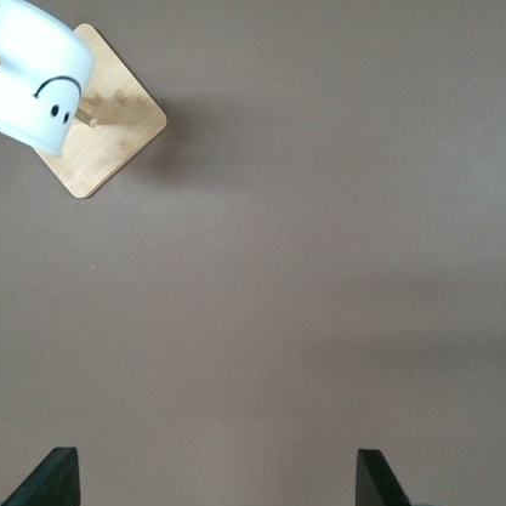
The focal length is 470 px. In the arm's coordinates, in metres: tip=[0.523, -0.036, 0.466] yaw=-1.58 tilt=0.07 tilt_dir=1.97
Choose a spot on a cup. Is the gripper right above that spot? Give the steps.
Cup: pixel (18, 75)
Where the gripper would land: (264, 301)
Error right in the picture ~ -0.157 m
Error up in the picture ~ 0.197 m
Picture right, in the arm's axes = (cos(yaw), sin(yaw)) = (cos(-1.58), sin(-1.58)) = (-0.009, -1.000)
Picture up, in the arm's axes = (-sin(yaw), cos(yaw)) = (1.000, -0.009)
Move = error right * picture right + error up * picture up = -0.157 * (-0.009, -1.000) + 0.197 * (1.000, -0.009) = (0.198, 0.155) m
Target = tip + move = (0.523, -0.036) + (0.198, 0.155) = (0.721, 0.119) m
Length of the move = sqrt(0.198**2 + 0.155**2) = 0.251 m
Lined up (within 0.02 m)? 0.251 >= 0.02, so no
